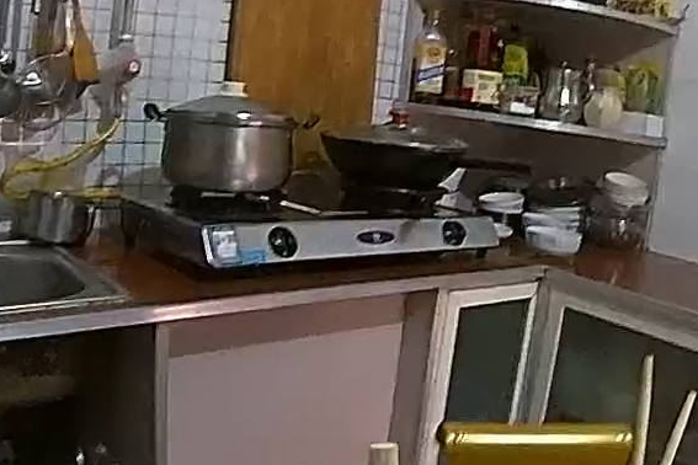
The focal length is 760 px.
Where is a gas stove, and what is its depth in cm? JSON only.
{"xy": [315, 222], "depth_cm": 132.0}
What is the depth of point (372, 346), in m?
1.459
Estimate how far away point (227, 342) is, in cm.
121.3
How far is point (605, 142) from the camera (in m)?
2.131
